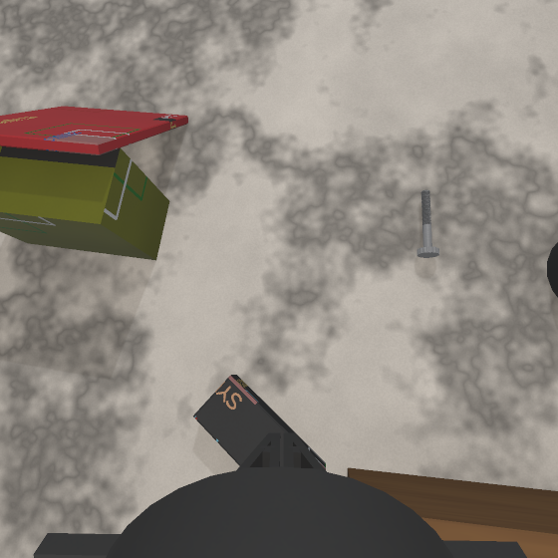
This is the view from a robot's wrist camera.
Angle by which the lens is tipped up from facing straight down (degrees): 14°
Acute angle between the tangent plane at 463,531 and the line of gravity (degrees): 90°
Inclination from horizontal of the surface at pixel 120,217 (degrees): 90°
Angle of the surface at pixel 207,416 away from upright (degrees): 90°
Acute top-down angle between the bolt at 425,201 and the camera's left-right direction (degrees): 88°
